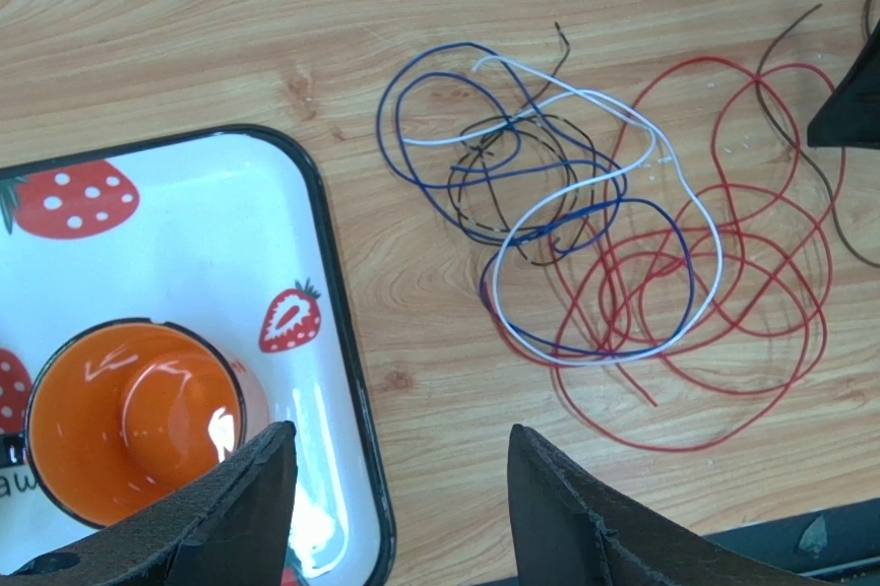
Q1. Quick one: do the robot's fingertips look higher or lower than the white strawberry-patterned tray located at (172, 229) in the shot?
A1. lower

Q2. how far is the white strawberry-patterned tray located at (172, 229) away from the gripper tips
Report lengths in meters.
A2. 0.260 m

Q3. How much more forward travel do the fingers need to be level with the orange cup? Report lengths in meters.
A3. 0.118 m

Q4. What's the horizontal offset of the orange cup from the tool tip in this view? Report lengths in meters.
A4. 0.135 m left

